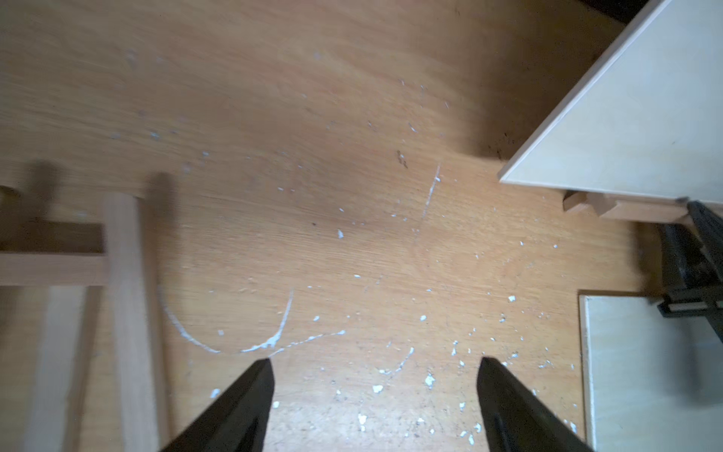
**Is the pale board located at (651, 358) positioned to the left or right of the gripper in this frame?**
Right

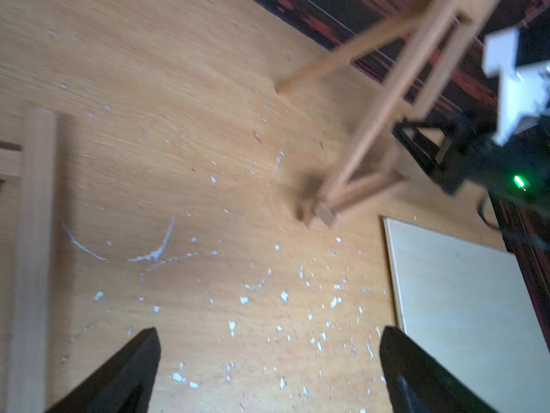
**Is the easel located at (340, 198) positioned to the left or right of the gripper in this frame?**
Right

